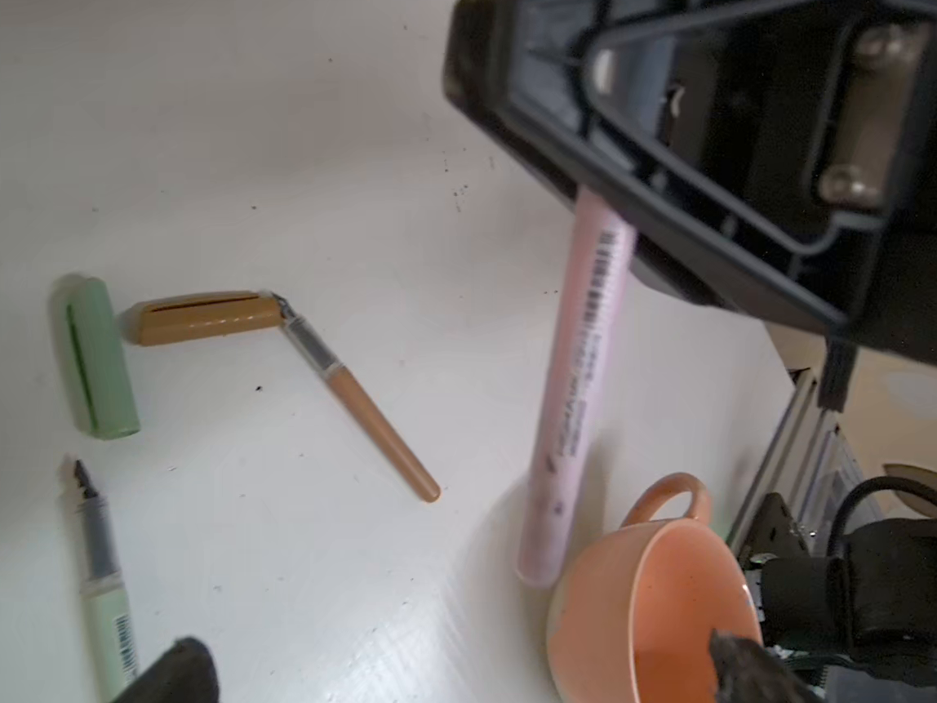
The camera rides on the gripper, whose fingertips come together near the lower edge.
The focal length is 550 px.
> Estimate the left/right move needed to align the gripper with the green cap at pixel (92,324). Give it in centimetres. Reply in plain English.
The left-right offset of the green cap at pixel (92,324) with respect to the end effector is 14.3cm to the left.
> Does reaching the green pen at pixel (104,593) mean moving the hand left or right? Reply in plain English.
The lateral correction needed for the green pen at pixel (104,593) is to the left.
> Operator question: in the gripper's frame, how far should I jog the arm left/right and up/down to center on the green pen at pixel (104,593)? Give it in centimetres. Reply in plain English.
The in-plane displacement from the gripper axis to the green pen at pixel (104,593) amounts to 12.9cm to the left and 6.9cm down.
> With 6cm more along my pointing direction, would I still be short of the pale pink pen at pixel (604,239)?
no
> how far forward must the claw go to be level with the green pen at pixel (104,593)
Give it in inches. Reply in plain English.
Moving straight along its axis, the tool tip reaches the level of the green pen at pixel (104,593) after 3.1in.
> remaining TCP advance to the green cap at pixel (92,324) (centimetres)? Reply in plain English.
Only counting the approach direction, the green cap at pixel (92,324) is forward of the fingertip plane by 13.4cm.
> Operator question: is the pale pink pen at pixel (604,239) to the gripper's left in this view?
no
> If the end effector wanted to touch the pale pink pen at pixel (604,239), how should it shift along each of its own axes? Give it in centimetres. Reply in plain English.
Measured from the fingertips in the tool frame, the pale pink pen at pixel (604,239) lies 2.5cm to the right, 6.2cm up and 3.4cm forward.
